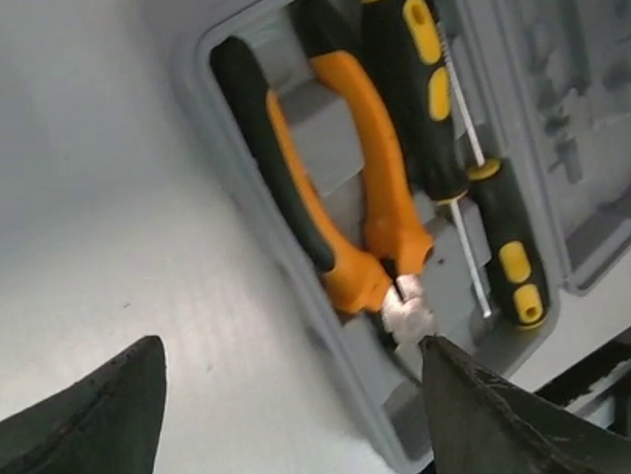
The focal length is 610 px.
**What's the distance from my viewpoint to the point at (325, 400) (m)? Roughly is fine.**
0.25 m

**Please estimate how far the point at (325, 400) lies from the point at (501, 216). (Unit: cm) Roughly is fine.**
11 cm

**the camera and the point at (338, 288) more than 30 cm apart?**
no

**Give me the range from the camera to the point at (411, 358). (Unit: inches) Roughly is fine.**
10 in

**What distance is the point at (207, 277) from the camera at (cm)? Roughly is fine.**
21 cm

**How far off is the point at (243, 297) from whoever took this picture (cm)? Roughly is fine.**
22 cm

